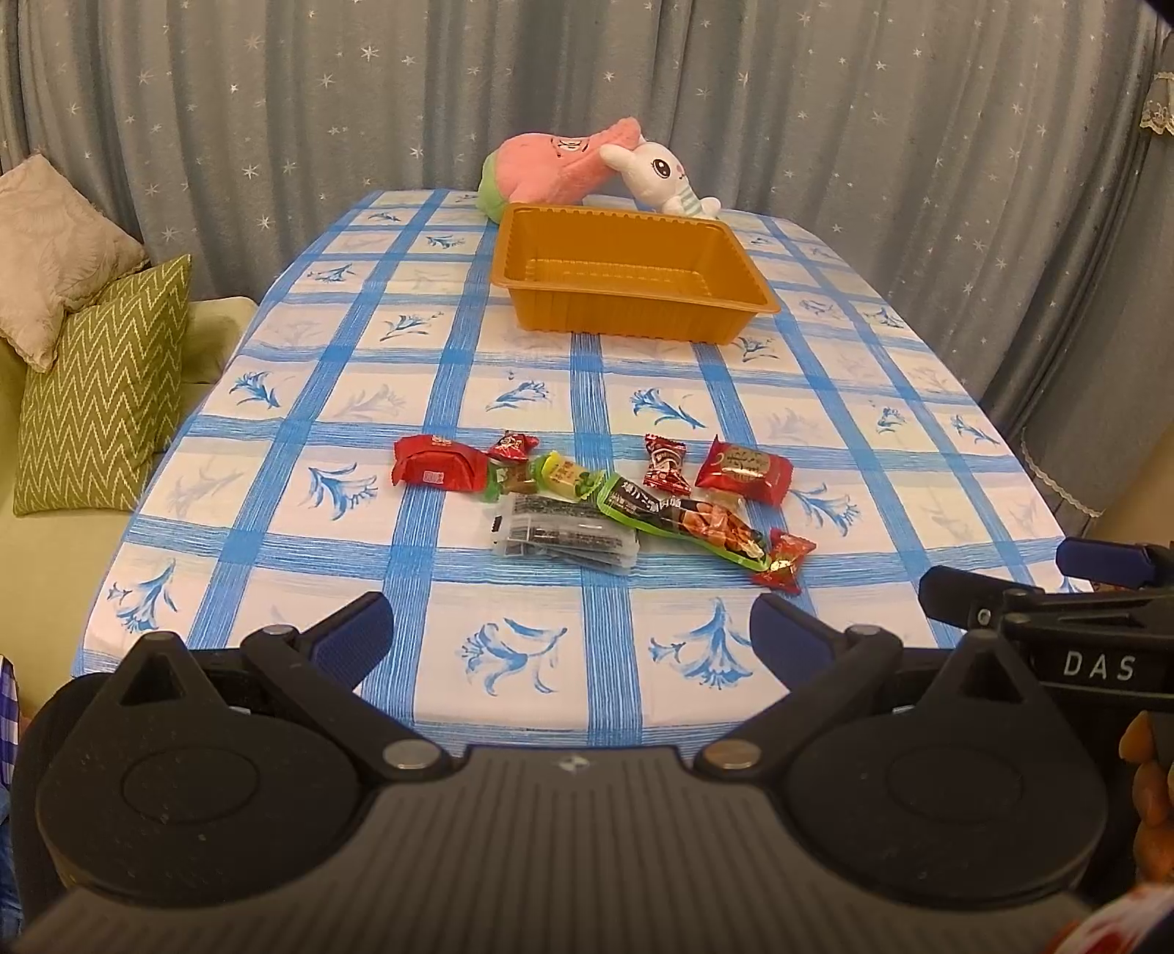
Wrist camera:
From this photo, how wide is the red pouch at column 434, row 461?
(A) 0.018 metres
(B) 0.032 metres
(B)
Need the red pouch at column 434, row 461's length.
(A) 0.292 metres
(B) 0.135 metres
(C) 0.062 metres
(C)
Estimate the distance from the camera to the long green-edged packet at column 687, row 518.
(A) 0.320 metres
(B) 1.286 metres
(C) 0.641 metres
(A)
Looking at this photo, what's the depth of the pink plush?
(A) 0.643 metres
(B) 1.001 metres
(C) 0.413 metres
(A)
What distance is the orange tray from the camera at?
(A) 0.291 metres
(B) 0.614 metres
(B)
